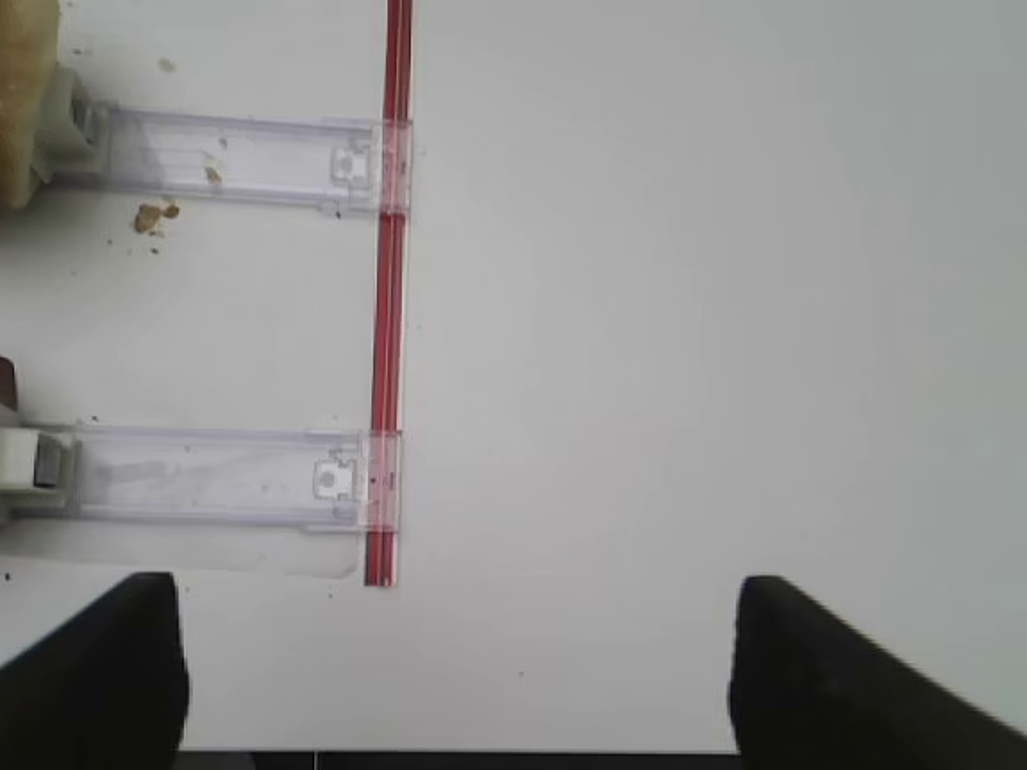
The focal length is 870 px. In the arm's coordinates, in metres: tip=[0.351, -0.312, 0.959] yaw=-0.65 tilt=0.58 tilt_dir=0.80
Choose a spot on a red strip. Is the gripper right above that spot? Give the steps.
Red strip: pixel (397, 66)
Going straight down, the gripper lands at: (410, 602)
Error right in the image ≈ -0.009 m
Error up in the image ≈ 0.217 m
Image right, in the arm's axes = (cos(yaw), sin(yaw)) = (cos(-0.65), sin(-0.65)) = (0.796, -0.605)
Image up, in the arm's axes = (-sin(yaw), cos(yaw)) = (0.605, 0.796)
Move = error right × image right + error up × image up = -0.009 × (0.796, -0.605) + 0.217 × (0.605, 0.796) = (0.124, 0.178) m
Target = tip + move = (0.351, -0.312) + (0.124, 0.178) = (0.475, -0.134) m
Distance to move = √(0.124² + 0.178²) = 0.217 m
Lined up (within 0.02 m)? 0.217 ≥ 0.02, so no
